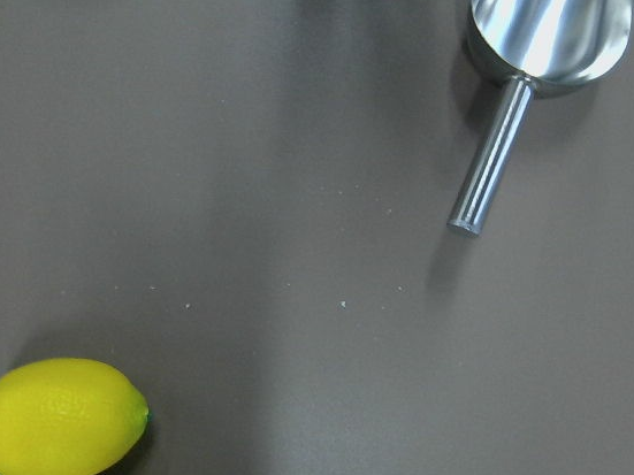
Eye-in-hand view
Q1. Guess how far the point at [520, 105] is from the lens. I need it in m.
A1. 0.292 m

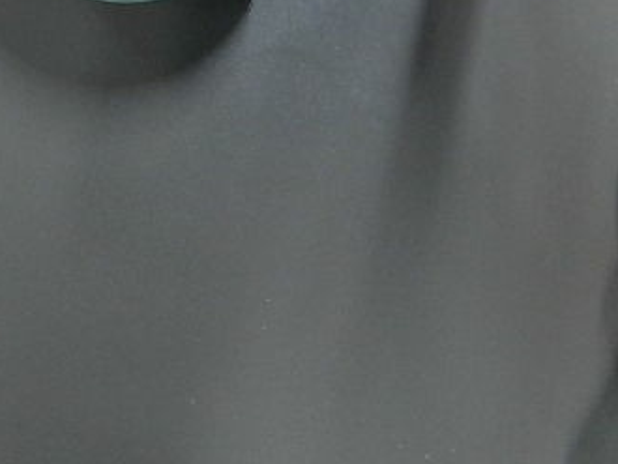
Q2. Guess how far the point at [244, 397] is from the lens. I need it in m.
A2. 0.369 m

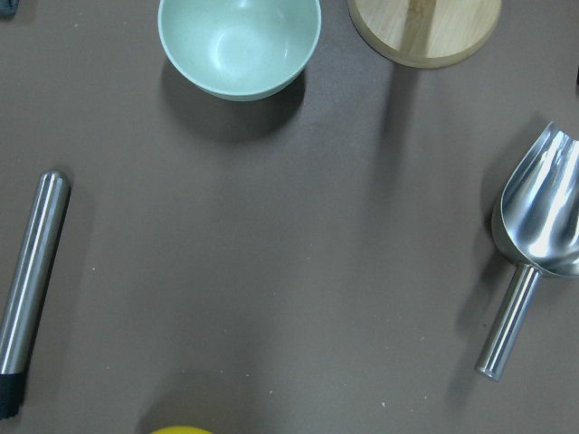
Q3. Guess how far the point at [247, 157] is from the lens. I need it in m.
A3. 0.386 m

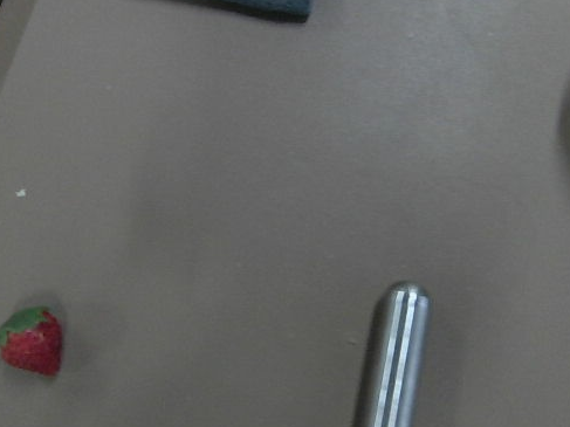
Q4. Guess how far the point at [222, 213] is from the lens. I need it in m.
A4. 0.306 m

